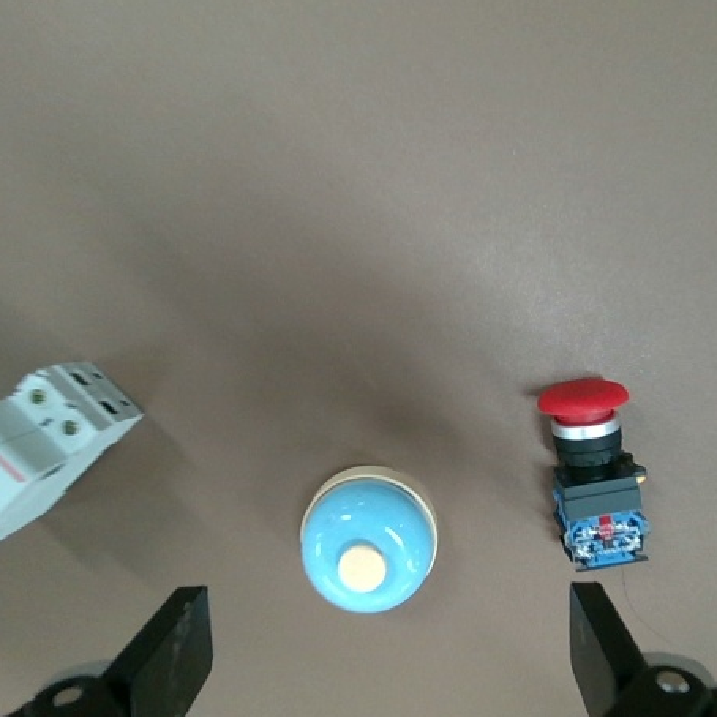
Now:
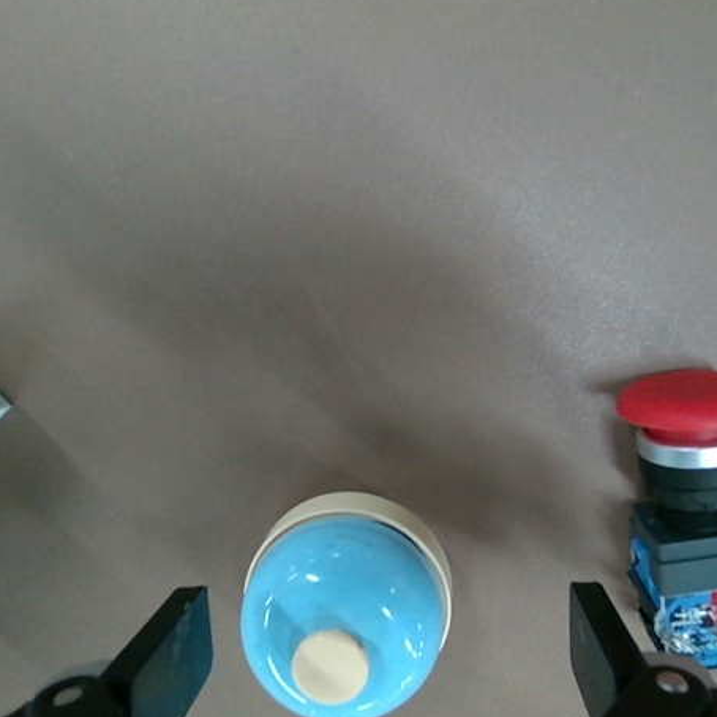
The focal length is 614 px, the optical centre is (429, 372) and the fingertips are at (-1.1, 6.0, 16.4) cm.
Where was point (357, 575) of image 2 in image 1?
[376, 515]
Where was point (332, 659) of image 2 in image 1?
[362, 563]
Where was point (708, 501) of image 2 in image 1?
[592, 459]
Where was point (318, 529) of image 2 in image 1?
[349, 488]
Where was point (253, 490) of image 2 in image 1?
[304, 466]
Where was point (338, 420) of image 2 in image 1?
[361, 419]
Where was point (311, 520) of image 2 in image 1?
[345, 482]
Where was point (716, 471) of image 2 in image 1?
[596, 440]
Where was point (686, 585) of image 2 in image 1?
[582, 513]
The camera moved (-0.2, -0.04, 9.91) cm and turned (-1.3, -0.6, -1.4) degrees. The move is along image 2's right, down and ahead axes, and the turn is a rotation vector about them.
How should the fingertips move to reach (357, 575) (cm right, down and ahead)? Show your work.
Match in image 1: (376, 515)
Lens distortion: small
Corrected for the turn = (376, 515) rotated by (1.3, 0.6, 1.4) degrees = (379, 499)
Shift in y = 499 - 575 = -76 px
Pixels from centre = 499 - 372 = 127 px
Depth = (focal length * move down - pixels from centre * move ahead) / shift = (614 * (-0.04) - 127 * 9.91) / (-76) = (-24.56 - 1258.57) / (-76) = -1283.13 / (-76) = 16.9 cm
Right of the camera = (x - centre x) * depth / focal length = (357 - 429) * 16.9 / 614 = -2.0 cm
Down from the camera = (y - centre y) * depth / focal length = (575 - 372) * 16.9 / 614 = 5.6 cm
Offset = (right, down, depth) - fingertips = (-2.0, 5.6, 16.9) - (-1.1, 6.0, 16.4) = (-0.9, -0.4, 0.5) cm
Would the fingertips close on that exact spot? yes
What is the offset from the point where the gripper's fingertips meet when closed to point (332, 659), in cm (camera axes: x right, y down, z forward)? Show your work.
Match in image 1: (362, 563)
Lens distortion: small
Corrected for the turn = (362, 563) rotated by (1.3, 0.6, 1.4) degrees = (364, 546)
Shift in y = 546 - 659 = -113 px
Pixels from centre = 546 - 372 = 174 px
Depth = (focal length * move down - pixels from centre * move ahead) / shift = (614 * (-0.04) - 174 * 9.91) / (-113) = (-24.56 - 1724.34) / (-113) = -1748.9 / (-113) = 15.5 cm
Right of the camera = (x - centre x) * depth / focal length = (332 - 429) * 15.5 / 614 = -2.4 cm
Down from the camera = (y - centre y) * depth / focal length = (659 - 372) * 15.5 / 614 = 7.2 cm
Offset = (right, down, depth) - fingertips = (-2.4, 7.2, 15.5) - (-1.1, 6.0, 16.4) = (-1.3, 1.2, -0.9) cm
Would the fingertips close on that exact spot? maybe
